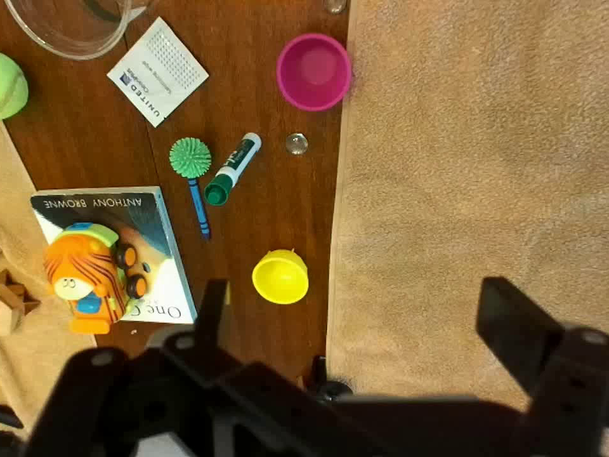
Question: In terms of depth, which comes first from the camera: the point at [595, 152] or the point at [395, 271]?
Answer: point at [595, 152]

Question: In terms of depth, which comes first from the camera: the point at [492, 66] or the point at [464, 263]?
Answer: point at [492, 66]

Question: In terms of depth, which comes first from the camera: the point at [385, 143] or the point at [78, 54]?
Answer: point at [78, 54]

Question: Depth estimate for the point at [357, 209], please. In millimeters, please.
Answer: 470

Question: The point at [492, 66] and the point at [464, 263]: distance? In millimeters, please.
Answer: 192

